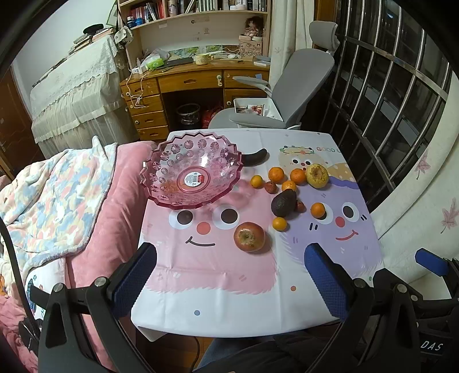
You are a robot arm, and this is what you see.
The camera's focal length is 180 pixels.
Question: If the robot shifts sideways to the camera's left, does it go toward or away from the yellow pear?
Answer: away from

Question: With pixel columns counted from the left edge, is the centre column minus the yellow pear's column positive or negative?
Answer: negative

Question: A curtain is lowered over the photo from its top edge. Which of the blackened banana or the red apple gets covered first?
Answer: the blackened banana

